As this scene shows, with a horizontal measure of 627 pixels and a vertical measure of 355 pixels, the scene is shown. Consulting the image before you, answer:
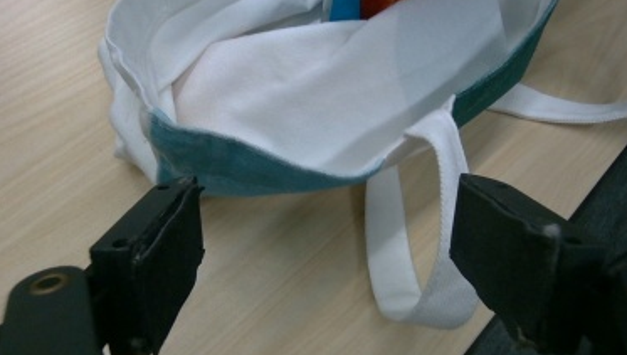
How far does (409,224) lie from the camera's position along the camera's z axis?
20.4 cm

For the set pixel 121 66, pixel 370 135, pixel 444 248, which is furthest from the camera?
pixel 370 135

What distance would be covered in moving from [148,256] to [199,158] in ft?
0.235

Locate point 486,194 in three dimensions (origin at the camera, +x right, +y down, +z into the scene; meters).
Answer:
(0.039, 0.004, 0.085)

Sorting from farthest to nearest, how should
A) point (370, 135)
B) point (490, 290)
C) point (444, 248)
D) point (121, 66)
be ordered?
point (370, 135) → point (121, 66) → point (444, 248) → point (490, 290)

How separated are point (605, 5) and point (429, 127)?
278 millimetres

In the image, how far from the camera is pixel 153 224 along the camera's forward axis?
7.3cm

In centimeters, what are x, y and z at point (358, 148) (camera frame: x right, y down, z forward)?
(2.3, -1.5, 18.7)

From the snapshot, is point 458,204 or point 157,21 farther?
point 157,21

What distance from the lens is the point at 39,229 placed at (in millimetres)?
186

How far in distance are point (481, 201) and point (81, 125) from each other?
0.739 ft

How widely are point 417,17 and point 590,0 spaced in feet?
0.722

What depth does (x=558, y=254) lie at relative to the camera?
6.5cm

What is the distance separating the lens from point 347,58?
17.9cm

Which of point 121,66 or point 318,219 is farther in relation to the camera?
point 318,219

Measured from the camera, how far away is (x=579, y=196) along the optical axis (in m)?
0.222

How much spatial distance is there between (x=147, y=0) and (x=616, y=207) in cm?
37.2

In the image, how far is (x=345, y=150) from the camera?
187mm

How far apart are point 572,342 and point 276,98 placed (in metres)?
0.151

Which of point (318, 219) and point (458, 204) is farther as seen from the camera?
point (318, 219)

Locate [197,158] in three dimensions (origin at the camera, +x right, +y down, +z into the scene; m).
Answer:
(-0.043, -0.007, 0.134)

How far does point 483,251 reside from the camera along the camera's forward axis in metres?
0.085

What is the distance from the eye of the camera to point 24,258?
179 millimetres
